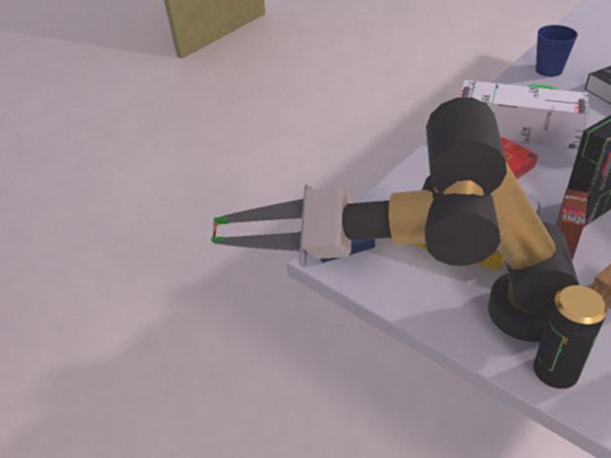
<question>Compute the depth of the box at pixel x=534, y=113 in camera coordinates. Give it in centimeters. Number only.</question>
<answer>103.6</answer>
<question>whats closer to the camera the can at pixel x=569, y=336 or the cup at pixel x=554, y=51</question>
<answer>can</answer>
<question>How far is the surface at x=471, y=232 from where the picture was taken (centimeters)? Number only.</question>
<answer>60.9</answer>
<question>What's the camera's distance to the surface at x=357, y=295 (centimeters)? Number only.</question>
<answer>84.7</answer>
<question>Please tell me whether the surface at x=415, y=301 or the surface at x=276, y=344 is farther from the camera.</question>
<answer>surface at x=276, y=344</answer>
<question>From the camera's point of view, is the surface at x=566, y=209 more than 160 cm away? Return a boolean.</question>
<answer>False</answer>
